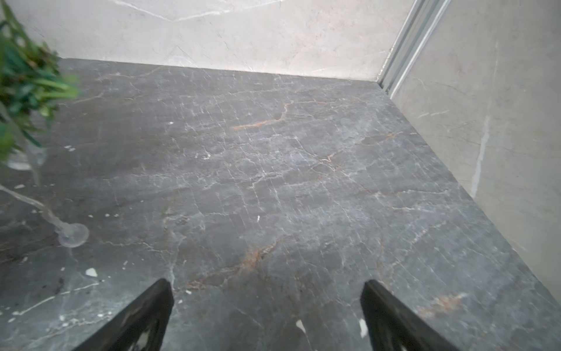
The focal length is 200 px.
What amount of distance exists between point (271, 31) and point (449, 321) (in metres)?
0.426

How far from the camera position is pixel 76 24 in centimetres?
32.5

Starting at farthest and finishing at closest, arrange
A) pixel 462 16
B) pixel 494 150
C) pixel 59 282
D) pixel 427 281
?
1. pixel 462 16
2. pixel 494 150
3. pixel 427 281
4. pixel 59 282

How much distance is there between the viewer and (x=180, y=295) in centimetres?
14.5

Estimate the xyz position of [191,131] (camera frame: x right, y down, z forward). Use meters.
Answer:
(-0.103, -0.054, 0.257)

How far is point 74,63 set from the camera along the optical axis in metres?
0.326

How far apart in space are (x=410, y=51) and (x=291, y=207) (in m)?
0.404

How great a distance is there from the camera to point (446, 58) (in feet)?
1.114

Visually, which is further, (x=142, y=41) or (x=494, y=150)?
(x=142, y=41)

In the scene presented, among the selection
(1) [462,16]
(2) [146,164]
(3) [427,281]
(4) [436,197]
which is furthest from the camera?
(1) [462,16]

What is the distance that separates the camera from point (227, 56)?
1.234 ft

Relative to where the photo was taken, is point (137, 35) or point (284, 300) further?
point (137, 35)

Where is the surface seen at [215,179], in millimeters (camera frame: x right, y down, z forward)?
(-60, 4, 214)

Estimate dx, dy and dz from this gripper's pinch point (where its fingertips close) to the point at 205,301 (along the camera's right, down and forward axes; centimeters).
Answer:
(-4.8, 3.5, 4.9)

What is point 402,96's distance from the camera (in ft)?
1.383

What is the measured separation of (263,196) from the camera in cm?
20.7

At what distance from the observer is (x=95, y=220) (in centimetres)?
17.3

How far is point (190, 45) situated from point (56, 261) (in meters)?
0.352

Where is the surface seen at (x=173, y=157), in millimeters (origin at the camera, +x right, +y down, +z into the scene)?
(-112, -20, 227)

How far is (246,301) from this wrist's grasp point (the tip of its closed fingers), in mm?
66

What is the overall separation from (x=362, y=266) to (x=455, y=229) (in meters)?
0.124

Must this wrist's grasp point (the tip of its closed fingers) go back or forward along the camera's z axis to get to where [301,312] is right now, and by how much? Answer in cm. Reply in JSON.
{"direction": "forward", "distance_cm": 5.1}

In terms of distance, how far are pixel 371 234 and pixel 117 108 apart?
0.347 metres

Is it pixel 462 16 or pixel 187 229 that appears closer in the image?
pixel 187 229

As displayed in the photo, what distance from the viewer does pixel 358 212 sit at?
209 millimetres

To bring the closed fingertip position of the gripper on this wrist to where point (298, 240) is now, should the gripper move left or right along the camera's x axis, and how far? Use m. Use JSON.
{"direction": "right", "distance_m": 0.025}

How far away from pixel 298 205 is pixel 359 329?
0.344 feet
